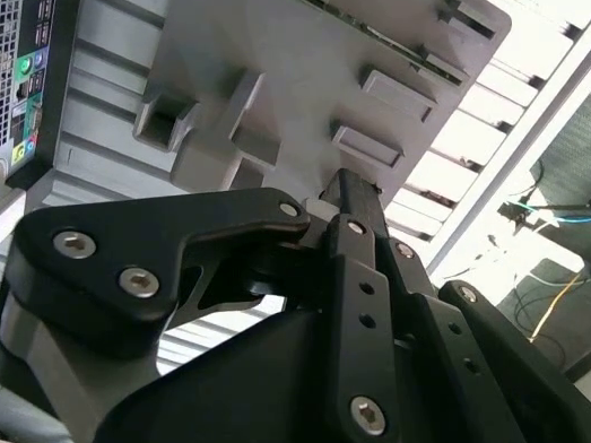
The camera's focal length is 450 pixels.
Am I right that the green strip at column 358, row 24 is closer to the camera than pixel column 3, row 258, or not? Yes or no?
Yes
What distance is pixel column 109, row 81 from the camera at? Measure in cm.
About 34.9 centimetres
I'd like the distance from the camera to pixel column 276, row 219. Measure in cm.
About 11.2 centimetres
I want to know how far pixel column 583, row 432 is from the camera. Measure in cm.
About 8.4 centimetres
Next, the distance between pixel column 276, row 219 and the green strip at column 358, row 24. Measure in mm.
About 242 millimetres
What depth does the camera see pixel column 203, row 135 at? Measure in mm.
About 222 millimetres
